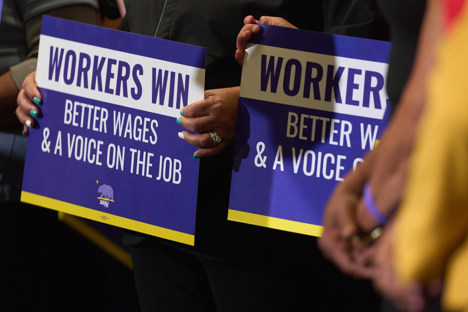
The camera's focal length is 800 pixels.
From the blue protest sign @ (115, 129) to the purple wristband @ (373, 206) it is sixty centimetres.
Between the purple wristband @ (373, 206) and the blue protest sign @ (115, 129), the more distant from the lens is the blue protest sign.
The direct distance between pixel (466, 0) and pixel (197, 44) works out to fifty-seven centimetres.
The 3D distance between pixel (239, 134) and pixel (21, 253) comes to sixty-eight centimetres.
